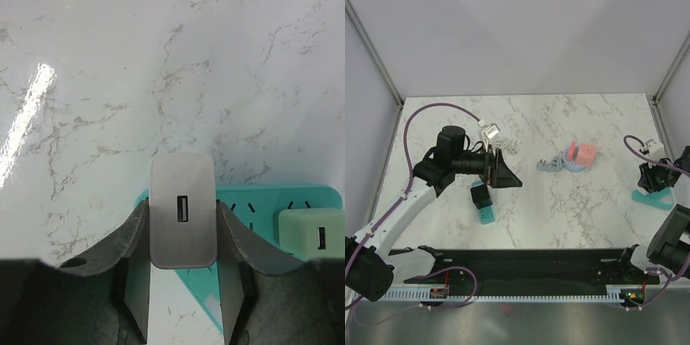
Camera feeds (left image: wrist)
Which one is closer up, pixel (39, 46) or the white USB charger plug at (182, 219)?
the white USB charger plug at (182, 219)
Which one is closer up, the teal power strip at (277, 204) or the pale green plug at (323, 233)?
the pale green plug
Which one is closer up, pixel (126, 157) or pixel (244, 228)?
pixel (244, 228)
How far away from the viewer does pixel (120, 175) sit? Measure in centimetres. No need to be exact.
22 centimeters
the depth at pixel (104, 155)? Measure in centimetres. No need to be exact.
22 centimeters
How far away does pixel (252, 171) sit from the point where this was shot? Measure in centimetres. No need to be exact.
22 centimeters
